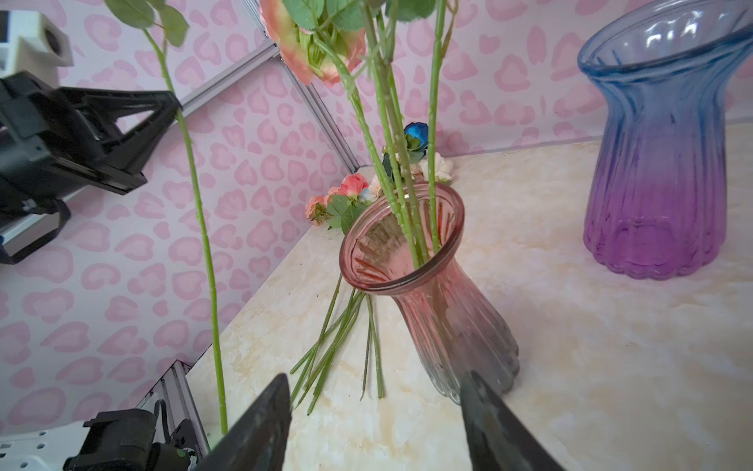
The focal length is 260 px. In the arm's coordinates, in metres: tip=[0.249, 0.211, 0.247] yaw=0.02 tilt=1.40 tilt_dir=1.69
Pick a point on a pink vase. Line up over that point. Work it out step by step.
Pink vase: pixel (448, 318)
Spot straight below the gripper: below the image
Offset right in the image ~ 0.015 m
Offset up in the image ~ 0.083 m
Image right, in the arm's axes = (cos(yaw), sin(yaw)) = (cos(0.02), sin(0.02)) = (1.000, 0.020)
Image up, in the arm's axes = (-sin(yaw), cos(yaw)) = (-0.020, 1.000)
Move = offset right * image right + offset up * image up = 0.015 * (1.000, 0.020) + 0.083 * (-0.020, 1.000) = (0.013, 0.083) m
Goal = tip + move = (0.249, 0.211) + (0.013, 0.083) = (0.262, 0.294) m
Distance to move = sqrt(0.013**2 + 0.083**2) = 0.084 m
Lined up already (within 0.02 m)? 0.084 >= 0.02, so no
